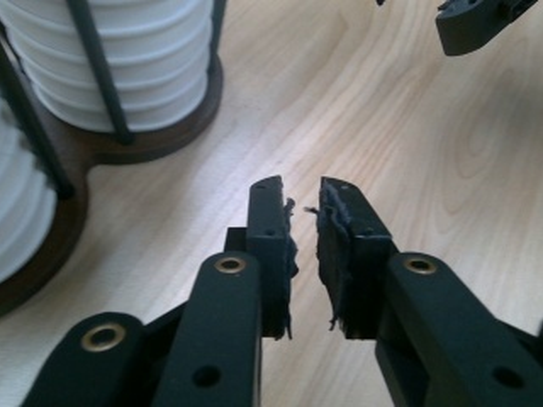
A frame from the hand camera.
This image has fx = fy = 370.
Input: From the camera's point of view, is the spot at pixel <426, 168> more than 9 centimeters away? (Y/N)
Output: Y.
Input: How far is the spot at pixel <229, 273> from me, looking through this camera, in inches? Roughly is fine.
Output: 3 inches.
